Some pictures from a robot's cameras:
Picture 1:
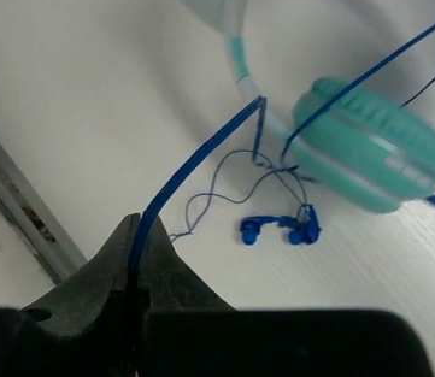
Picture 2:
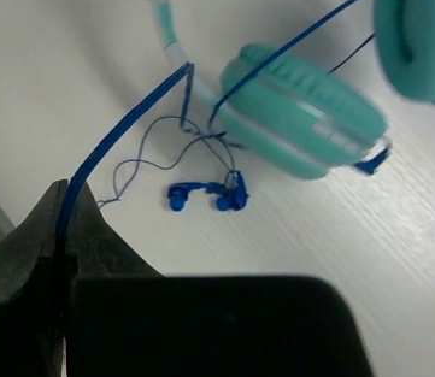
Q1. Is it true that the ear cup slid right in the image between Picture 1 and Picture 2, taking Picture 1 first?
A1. no

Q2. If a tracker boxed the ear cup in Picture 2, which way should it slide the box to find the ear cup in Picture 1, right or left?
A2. right

